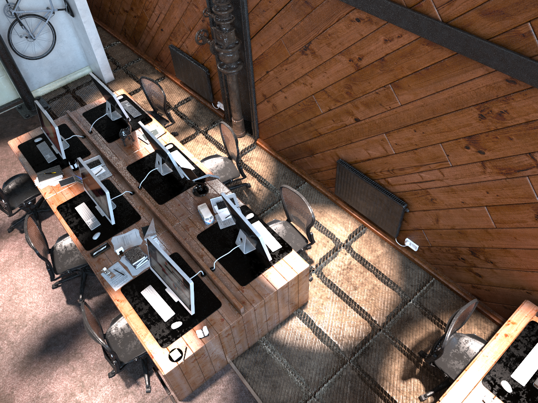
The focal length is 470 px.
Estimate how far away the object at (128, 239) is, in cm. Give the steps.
Edge pixels: (113, 245), (140, 235)
Real size ≈ 31.4 cm
Size in the image = √((140 − 113)² + (245 − 235)²) = 29 px
Distance from the camera = focal length × real size / size in the image = 470 × 31.4 / 29 = 508.9 cm
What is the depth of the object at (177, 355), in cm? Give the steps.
Edge pixels: (168, 354), (186, 354)
Real size ≈ 15.7 cm
Size in the image = 186 − 168 = 18 px
Distance from the camera = focal length × real size / size in the image = 470 × 15.7 / 18 = 409.9 cm
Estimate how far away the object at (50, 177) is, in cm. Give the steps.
Edge pixels: (34, 183), (62, 173)
Real size ≈ 36.8 cm
Size in the image = √((62 − 34)² + (183 − 173)²) = 30 px
Distance from the camera = focal length × real size / size in the image = 470 × 36.8 / 30 = 576.5 cm
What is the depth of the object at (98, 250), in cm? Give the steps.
Edge pixels: (91, 256), (109, 244)
Real size ≈ 22.8 cm
Size in the image = √((109 − 91)² + (256 − 244)²) = 22 px
Distance from the camera = focal length × real size / size in the image = 470 × 22.8 / 22 = 487.1 cm
